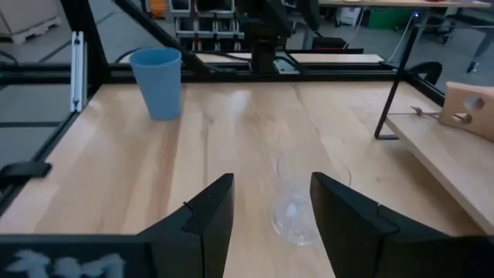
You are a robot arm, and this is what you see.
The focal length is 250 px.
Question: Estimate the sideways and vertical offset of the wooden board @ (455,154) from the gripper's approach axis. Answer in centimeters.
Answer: Right: 26.8 centimetres and down: 7.8 centimetres

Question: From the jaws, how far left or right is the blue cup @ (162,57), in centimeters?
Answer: Left: 15.9 centimetres

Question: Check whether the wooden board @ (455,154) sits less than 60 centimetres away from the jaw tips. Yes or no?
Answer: Yes

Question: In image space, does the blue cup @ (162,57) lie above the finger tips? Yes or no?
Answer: Yes

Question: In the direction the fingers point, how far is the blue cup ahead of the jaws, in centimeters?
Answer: 35.4 centimetres

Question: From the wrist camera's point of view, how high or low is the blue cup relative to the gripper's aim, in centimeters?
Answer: Up: 3.9 centimetres

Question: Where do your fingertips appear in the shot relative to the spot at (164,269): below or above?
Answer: Above

